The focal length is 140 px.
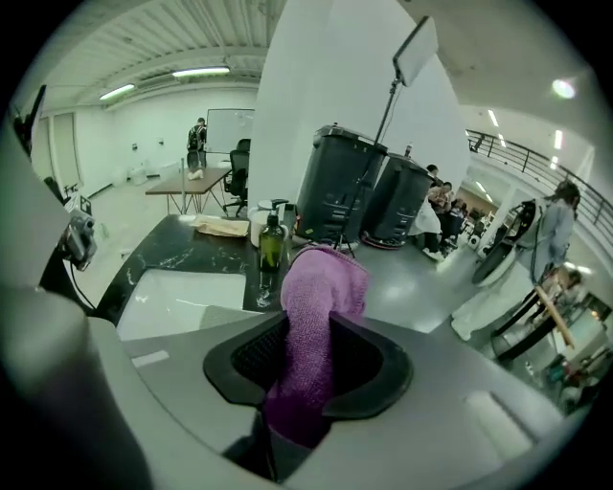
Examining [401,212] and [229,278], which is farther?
[401,212]

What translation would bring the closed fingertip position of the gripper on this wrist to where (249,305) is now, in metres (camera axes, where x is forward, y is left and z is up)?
(0.193, 0.125, -0.088)

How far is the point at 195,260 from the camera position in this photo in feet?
1.126

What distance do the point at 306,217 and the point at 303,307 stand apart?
1.125 m

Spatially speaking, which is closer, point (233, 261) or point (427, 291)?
point (233, 261)

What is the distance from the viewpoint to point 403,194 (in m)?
1.338

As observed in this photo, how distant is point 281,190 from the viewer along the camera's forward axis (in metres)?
0.873

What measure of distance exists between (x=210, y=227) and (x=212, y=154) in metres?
3.364

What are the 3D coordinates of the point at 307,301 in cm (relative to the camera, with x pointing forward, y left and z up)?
(10.4, 0.0, -4.4)

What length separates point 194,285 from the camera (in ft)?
0.968

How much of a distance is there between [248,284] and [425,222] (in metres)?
2.348

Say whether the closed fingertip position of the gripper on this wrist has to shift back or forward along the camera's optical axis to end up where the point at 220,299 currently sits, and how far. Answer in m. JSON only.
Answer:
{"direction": "forward", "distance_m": 0.188}

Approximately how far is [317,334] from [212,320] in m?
0.277

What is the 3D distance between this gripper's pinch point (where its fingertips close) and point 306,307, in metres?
0.009

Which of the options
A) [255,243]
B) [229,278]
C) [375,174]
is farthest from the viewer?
[375,174]

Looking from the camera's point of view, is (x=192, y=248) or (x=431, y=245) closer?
(x=192, y=248)

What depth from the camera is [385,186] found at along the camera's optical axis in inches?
56.01

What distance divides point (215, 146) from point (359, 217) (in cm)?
333.2

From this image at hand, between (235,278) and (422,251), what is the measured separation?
2.519m

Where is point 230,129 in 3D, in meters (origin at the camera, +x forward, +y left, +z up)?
(2.378, 1.638, 2.386)

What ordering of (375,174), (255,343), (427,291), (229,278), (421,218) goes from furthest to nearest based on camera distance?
(421,218), (427,291), (375,174), (229,278), (255,343)

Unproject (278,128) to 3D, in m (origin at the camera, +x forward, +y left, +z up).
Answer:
(0.651, 0.161, 0.612)

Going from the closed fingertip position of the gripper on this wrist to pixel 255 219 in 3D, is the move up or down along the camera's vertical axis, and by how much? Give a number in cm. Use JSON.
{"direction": "up", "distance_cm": 12.0}

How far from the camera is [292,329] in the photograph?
3.89 inches

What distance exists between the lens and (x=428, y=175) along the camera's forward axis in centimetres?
119.0

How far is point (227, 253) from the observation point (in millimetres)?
397

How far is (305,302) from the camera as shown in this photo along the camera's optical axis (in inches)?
4.09
